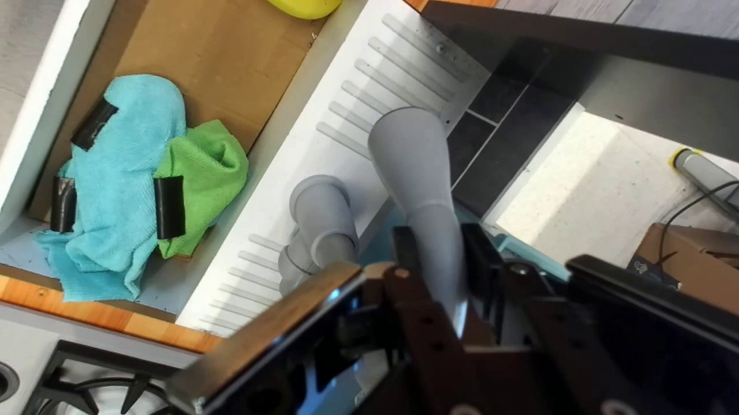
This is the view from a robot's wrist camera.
### Which object has the greater depth, pixel (527, 126) or the tap nozzle at (411, 158)?
(a) pixel (527, 126)
(b) the tap nozzle at (411, 158)
(a) pixel (527, 126)

### Is pixel (59, 71) more in the foreground than pixel (578, 323)?
(a) Yes
(b) No
(b) No

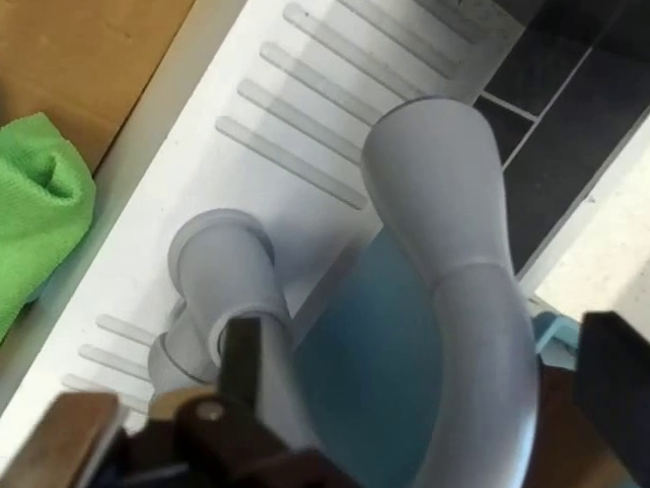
### Which object has the greater depth, pixel (365, 12) or the arch at (481, 340)?
(a) pixel (365, 12)
(b) the arch at (481, 340)
(a) pixel (365, 12)

### Is pixel (629, 448) more in the foreground than pixel (284, 365)?
(a) Yes
(b) No
(a) Yes

